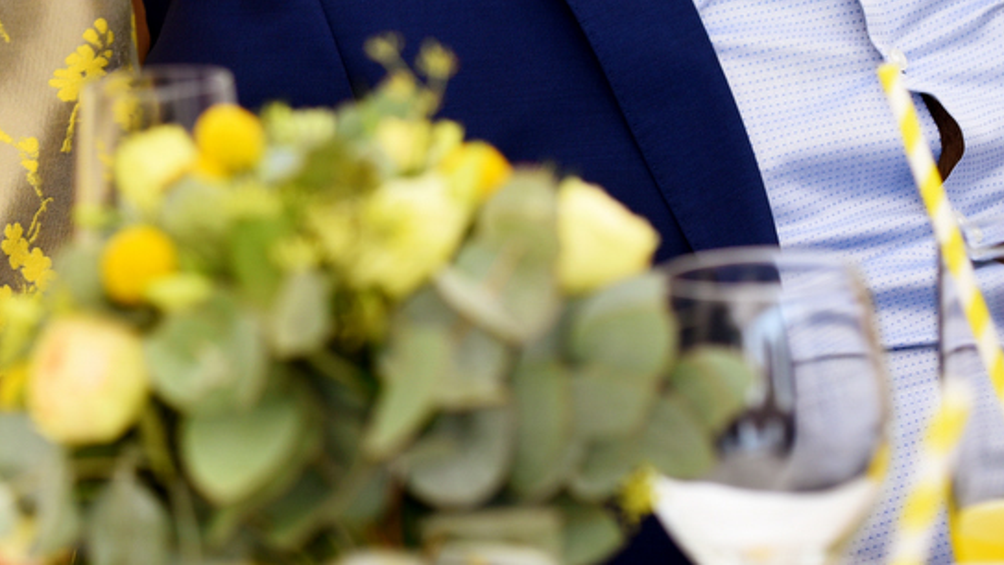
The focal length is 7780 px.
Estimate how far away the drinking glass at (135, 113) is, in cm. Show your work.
Endpoints: (75, 197), (231, 74)
Physical size ≈ 6.9 cm
Size in pixels = √((231 - 75)² + (197 - 74)²) = 199 px
Depth = focal length × physical size / size in pixels = 7780 × 6.9 / 199 = 269.8 cm
